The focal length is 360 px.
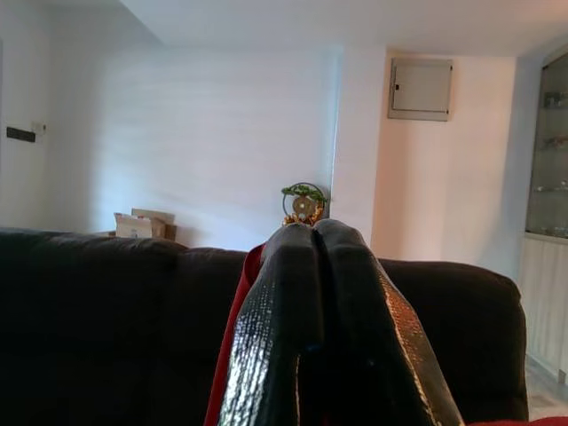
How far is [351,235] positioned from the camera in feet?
0.272

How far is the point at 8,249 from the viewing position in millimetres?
767

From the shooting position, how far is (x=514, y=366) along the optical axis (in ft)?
2.135

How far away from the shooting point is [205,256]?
29.26 inches

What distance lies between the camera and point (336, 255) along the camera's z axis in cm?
7.2

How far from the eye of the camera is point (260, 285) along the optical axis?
67 mm

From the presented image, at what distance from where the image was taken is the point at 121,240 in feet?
2.577
